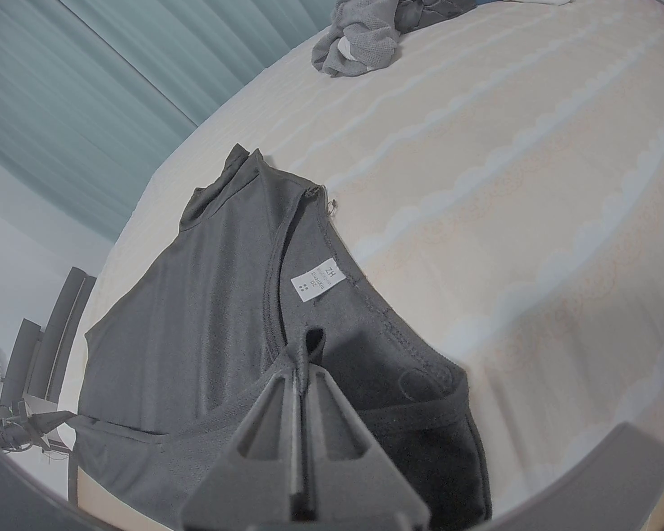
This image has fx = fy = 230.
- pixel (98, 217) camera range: 63.9 inches
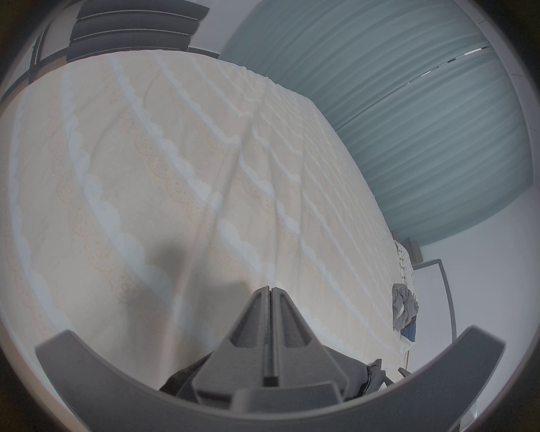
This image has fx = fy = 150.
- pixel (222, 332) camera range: 3.5 inches
